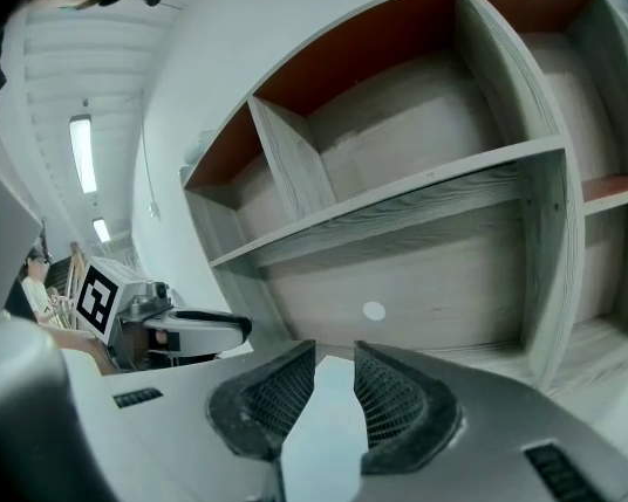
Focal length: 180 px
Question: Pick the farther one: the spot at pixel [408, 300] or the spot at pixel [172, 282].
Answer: the spot at pixel [172, 282]

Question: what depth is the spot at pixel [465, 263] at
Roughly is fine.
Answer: 24 centimetres

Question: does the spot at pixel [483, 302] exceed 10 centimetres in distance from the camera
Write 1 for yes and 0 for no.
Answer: 1

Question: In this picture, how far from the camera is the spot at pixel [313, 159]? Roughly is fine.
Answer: 30 centimetres

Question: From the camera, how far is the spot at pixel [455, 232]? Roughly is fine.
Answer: 23 centimetres

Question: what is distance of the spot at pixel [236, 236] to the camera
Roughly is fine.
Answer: 49 centimetres

